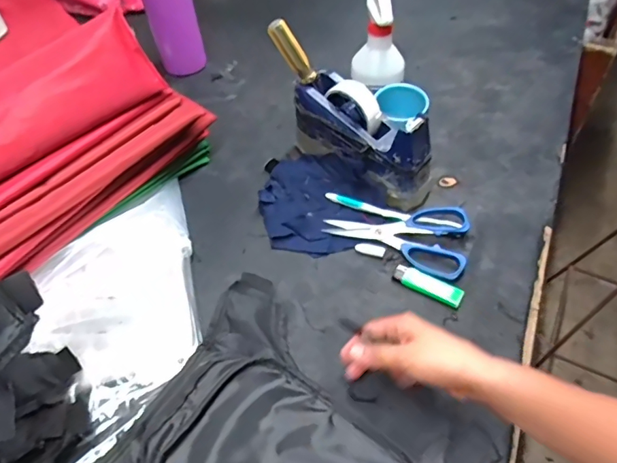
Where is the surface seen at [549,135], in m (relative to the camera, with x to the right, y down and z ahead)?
(0.362, -0.143, 0.689)

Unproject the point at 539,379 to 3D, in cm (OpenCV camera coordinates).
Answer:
(18.4, 11.8, 36.8)

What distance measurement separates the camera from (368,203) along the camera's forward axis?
613mm

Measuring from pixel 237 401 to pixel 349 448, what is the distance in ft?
0.36

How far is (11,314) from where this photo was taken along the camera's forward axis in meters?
0.38

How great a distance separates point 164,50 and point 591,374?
1.21m

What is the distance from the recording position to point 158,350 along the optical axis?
0.51 metres

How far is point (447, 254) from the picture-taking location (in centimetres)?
55.2

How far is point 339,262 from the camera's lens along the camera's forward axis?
57.0 centimetres

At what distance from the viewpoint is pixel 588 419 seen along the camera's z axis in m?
0.35

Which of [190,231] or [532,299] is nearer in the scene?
[532,299]

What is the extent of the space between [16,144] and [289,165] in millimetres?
327

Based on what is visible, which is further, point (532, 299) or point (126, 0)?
point (126, 0)

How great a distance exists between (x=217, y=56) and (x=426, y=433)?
72.3 cm

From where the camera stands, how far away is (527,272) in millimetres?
548

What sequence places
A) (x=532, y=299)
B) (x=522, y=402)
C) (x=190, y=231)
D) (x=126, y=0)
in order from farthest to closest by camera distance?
(x=126, y=0)
(x=190, y=231)
(x=532, y=299)
(x=522, y=402)

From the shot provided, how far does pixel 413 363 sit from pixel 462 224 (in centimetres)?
24.1

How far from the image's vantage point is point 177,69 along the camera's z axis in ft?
2.76

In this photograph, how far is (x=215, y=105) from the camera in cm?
80.1

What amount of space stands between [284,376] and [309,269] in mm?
155

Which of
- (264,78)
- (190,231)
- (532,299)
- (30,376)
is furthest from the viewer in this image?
(264,78)

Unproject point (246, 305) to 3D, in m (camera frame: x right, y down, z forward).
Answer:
(-0.067, 0.080, 0.511)

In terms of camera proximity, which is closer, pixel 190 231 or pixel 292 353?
pixel 292 353
